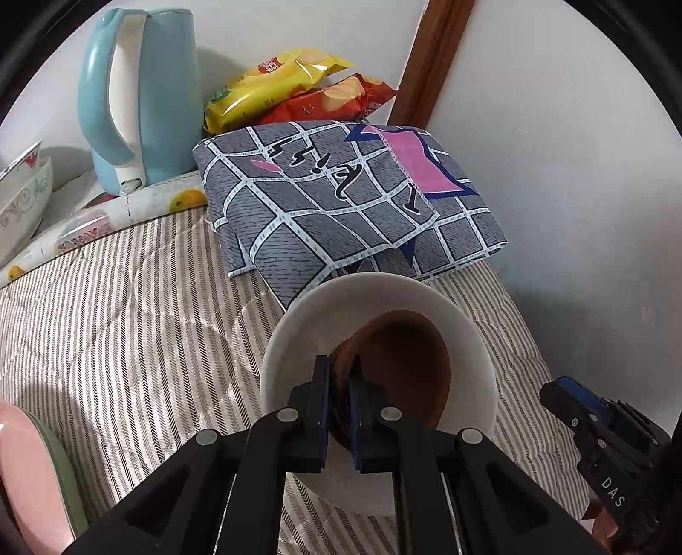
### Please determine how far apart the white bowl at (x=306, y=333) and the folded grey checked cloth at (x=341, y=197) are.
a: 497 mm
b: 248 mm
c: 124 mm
c

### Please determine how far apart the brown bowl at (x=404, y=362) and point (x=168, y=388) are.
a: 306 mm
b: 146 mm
b

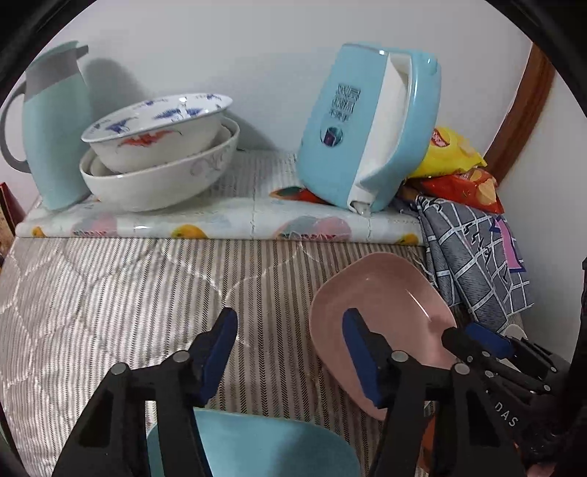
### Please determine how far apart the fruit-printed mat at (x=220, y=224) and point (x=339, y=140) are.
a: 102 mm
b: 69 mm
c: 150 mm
c

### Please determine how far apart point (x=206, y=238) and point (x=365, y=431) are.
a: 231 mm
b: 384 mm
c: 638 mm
a

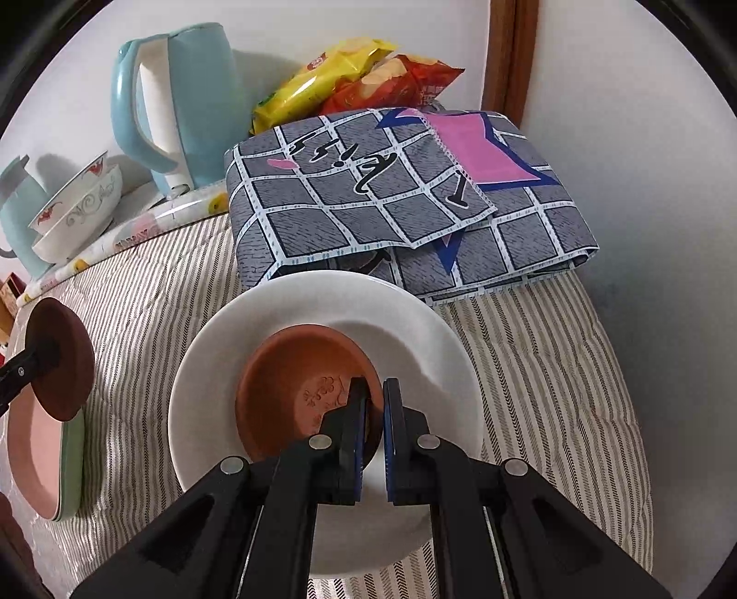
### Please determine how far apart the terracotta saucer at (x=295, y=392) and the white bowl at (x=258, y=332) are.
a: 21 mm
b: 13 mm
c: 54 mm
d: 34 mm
d

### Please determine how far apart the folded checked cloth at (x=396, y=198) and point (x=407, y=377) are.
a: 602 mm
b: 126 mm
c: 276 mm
b

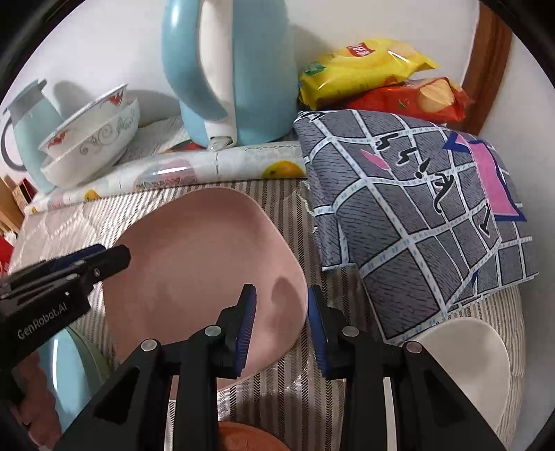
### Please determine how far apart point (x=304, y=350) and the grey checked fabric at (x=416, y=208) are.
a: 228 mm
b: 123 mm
b

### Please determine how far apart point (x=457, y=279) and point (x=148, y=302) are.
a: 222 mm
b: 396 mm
a

